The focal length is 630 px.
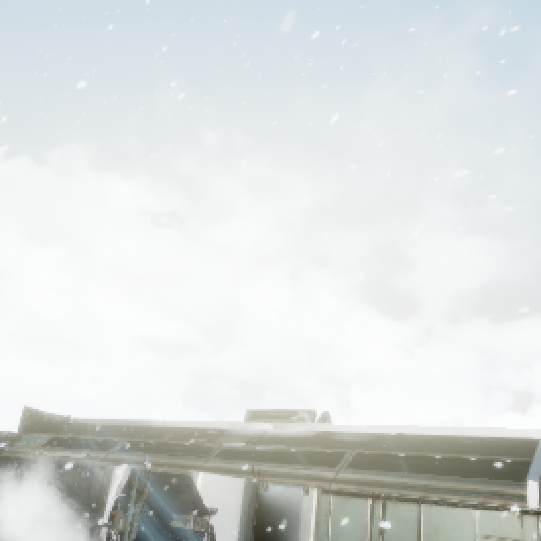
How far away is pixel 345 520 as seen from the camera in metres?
11.7

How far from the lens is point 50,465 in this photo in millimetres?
17268

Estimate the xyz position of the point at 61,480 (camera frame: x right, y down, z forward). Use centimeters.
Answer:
(-580, 585, 1672)

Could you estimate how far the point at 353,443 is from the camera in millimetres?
14957

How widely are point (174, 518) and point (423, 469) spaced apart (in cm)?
1224

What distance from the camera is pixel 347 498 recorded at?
11.9m

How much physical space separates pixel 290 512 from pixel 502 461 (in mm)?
4102

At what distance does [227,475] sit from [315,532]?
2.69 metres

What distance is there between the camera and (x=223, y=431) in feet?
57.9

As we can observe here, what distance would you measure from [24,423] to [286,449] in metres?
12.4

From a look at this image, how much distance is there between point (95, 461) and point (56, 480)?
129 centimetres

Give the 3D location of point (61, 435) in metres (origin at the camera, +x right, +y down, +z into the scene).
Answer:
(-6.68, 5.30, 19.24)

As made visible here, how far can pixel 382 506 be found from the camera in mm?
11444

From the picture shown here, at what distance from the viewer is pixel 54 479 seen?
16.9 m

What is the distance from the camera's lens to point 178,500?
24951 millimetres

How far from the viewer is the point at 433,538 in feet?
35.3

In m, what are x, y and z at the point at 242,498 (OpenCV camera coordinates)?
(-0.65, 4.77, 13.02)
